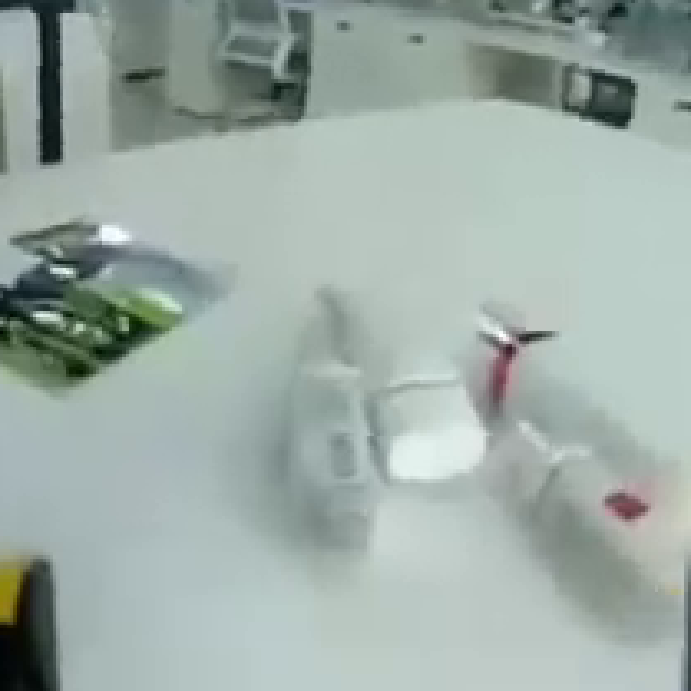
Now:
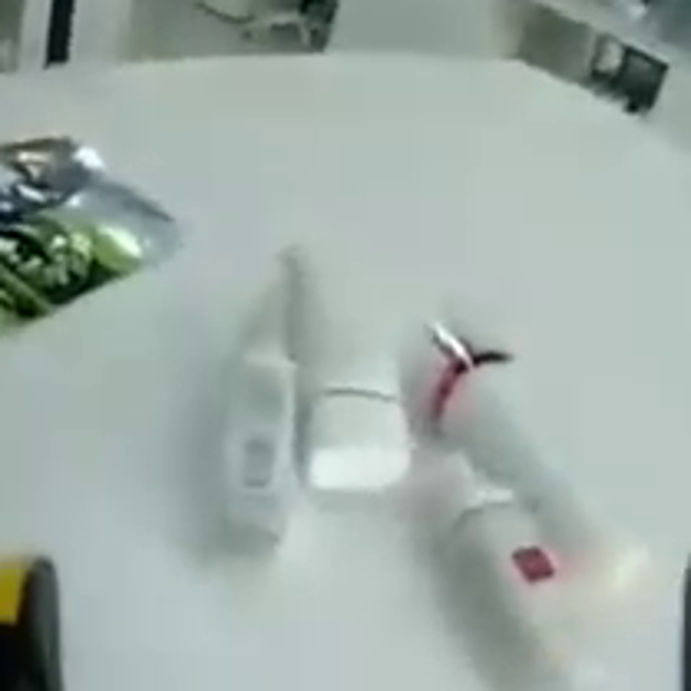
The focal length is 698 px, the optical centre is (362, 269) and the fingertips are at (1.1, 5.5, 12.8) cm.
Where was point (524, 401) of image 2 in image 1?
[576, 371]
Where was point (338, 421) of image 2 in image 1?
[409, 412]
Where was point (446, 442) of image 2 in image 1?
[511, 419]
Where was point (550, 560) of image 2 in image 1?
[639, 498]
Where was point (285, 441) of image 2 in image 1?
[361, 438]
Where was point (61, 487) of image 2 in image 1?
[143, 516]
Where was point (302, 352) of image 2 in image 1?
[359, 362]
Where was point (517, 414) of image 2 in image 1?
[572, 381]
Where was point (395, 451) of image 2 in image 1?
[471, 429]
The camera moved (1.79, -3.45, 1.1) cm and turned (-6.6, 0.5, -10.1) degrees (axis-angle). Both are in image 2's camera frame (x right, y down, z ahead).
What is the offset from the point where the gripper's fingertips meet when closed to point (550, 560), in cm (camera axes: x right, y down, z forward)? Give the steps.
In image 1: (639, 498)
Lens distortion: significant, but it mostly cancels in the depth
With the camera's turn undone = (639, 498) rotated by (6.6, -0.5, 10.1) degrees = (587, 454)
Shift in y = 454 - 560 = -106 px
Pixels from centre = 454 - 269 = 185 px
Depth = (focal length * move down - pixels from centre * move ahead) / shift = (698 * (-3.45) - 185 * 1.1) / (-106) = (-2408.1 - 203.5) / (-106) = -2611.6 / (-106) = 24.6 cm
Right of the camera ≈ 7.3 cm
Down from the camera ≈ 11.2 cm
Offset = (right, down, depth) - fingertips = (7.3, 11.2, 24.6) - (1.1, 5.5, 12.8) = (6.2, 5.7, 11.8) cm
Between the fingers? no
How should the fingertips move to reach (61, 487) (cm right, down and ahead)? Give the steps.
In image 1: (143, 516)
Lens distortion: too large to triangulate
Estimated depth ≈ 24.2 cm
Right of the camera ≈ -11.6 cm
Down from the camera ≈ 8.4 cm
Offset = (right, down, depth) - fingertips = (-11.6, 8.4, 24.2) - (1.1, 5.5, 12.8) = (-12.7, 2.9, 11.4) cm
Between the fingers? no
